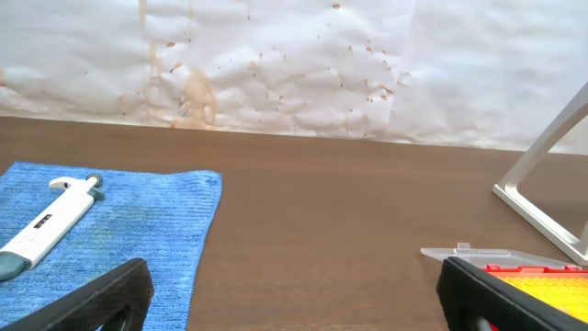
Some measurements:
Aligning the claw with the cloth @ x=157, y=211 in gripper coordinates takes 7.0 in to the left and 5.6 in down.
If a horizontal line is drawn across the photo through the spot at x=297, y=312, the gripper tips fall above it.
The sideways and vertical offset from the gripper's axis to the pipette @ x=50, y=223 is 10.1 in to the left and 4.6 in down.
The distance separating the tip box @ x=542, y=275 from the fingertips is 11.3 in.
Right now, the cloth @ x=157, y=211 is 12.6 in from the gripper tips.
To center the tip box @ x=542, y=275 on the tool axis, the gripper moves 8.6 in to the right and 5.0 in down.
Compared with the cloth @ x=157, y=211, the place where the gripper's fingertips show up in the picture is lower.
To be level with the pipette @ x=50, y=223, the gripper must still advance 6.4 in.
